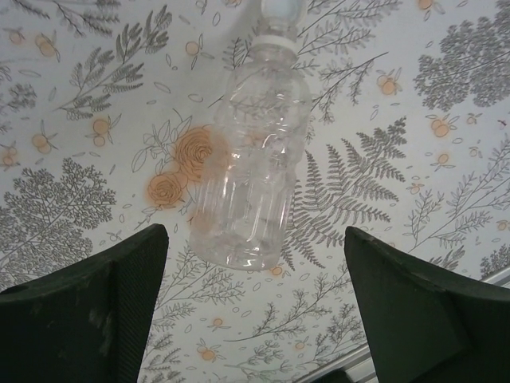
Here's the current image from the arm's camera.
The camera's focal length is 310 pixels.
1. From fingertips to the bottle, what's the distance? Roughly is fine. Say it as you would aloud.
One hundred nineteen millimetres
